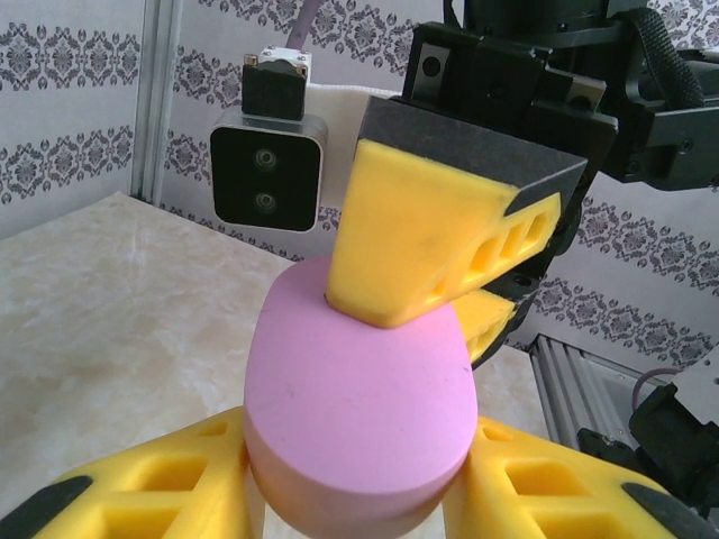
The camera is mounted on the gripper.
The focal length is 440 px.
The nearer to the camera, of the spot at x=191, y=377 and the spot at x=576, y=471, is the spot at x=576, y=471.
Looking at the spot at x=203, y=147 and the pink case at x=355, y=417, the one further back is the spot at x=203, y=147.
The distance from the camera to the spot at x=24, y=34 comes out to 19 in.
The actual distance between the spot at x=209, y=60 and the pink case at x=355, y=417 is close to 29 in.
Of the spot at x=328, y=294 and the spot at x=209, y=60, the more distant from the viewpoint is the spot at x=209, y=60.
